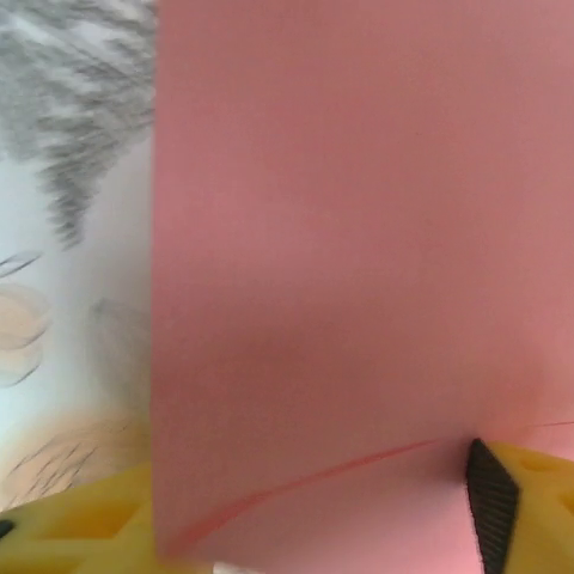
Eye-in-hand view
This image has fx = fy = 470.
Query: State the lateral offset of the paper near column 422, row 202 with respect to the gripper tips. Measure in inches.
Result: 0.5 inches to the right
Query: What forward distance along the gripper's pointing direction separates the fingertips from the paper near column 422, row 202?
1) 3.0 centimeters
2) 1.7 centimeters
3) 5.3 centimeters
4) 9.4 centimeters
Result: 2) 1.7 centimeters
